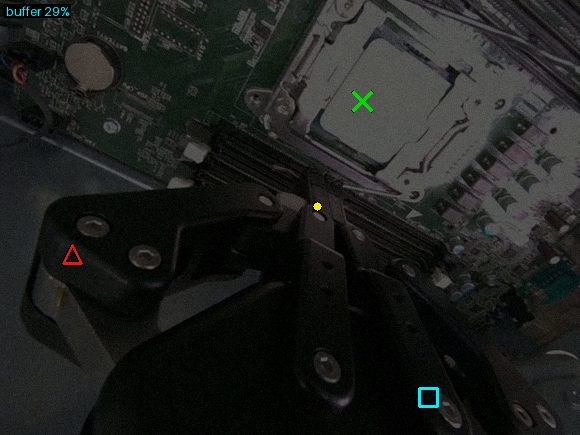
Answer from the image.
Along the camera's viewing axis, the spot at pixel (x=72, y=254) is 6.6 centimeters out.
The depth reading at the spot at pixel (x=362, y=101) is 15.2 centimeters.
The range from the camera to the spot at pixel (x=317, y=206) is 13.0 centimeters.
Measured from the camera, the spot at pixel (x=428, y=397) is 6.4 centimeters away.
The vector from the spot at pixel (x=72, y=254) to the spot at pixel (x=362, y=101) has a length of 12.5 centimeters.
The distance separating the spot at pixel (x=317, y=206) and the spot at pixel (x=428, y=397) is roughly 7.7 centimeters.
